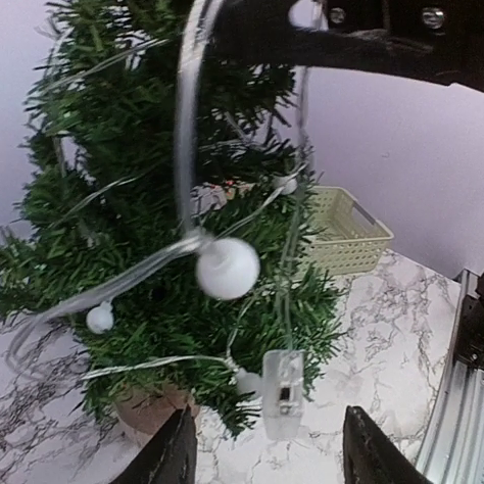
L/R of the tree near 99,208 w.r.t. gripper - Left
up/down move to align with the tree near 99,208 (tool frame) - 3.8 centimeters up
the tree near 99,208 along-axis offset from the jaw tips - 8.8 centimeters
